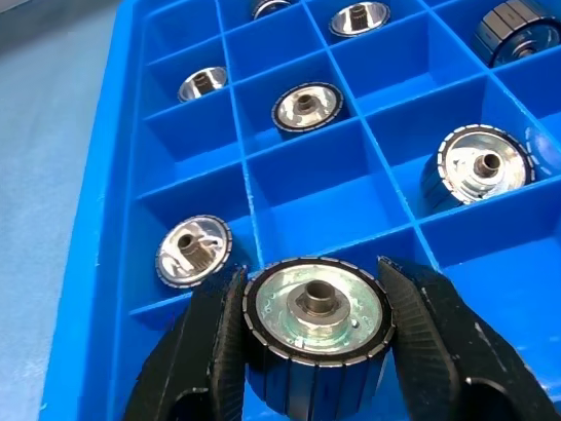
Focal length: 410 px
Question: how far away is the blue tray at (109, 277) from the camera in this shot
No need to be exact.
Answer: about 13 cm

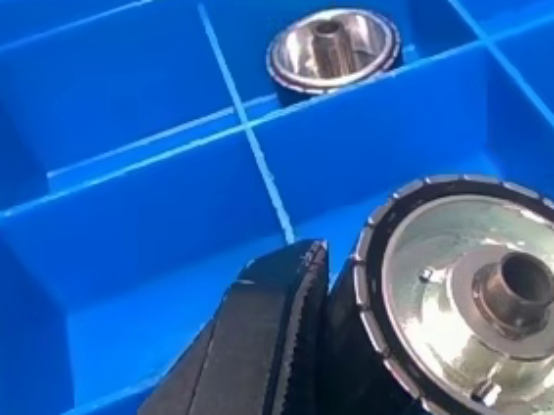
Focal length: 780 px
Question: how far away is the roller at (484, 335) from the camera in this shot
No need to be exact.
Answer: about 8 cm

